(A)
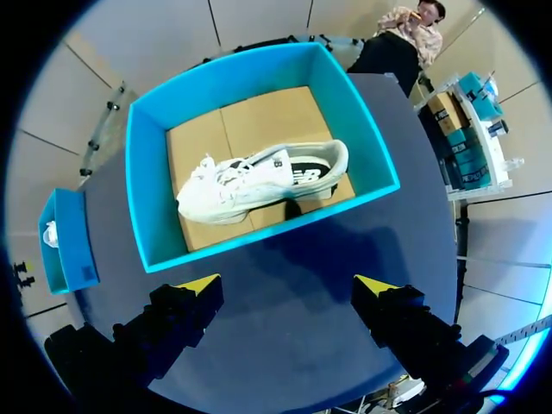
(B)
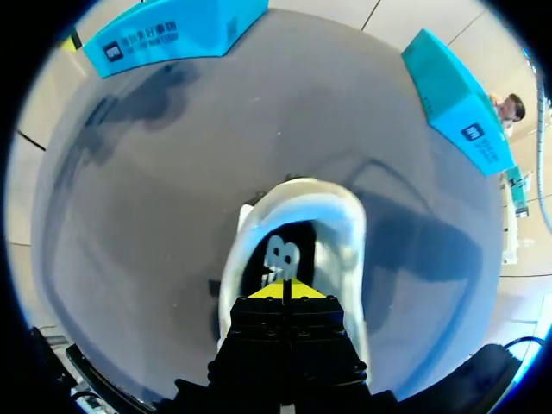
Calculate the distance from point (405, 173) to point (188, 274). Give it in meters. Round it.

0.31 m

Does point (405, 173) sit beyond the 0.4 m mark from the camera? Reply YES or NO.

NO

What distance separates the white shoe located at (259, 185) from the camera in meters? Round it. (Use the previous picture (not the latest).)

0.23 m

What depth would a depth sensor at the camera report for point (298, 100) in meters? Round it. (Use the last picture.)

0.21 m

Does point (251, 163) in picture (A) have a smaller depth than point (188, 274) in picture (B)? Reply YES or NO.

NO

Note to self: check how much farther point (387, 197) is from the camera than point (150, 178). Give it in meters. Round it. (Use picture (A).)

0.11 m

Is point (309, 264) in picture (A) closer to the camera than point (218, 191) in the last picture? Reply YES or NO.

NO

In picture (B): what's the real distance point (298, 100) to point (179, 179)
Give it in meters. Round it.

0.18 m

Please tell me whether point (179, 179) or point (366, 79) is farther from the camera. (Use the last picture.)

point (366, 79)

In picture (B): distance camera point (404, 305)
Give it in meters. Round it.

0.20 m

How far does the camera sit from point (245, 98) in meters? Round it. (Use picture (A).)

0.34 m

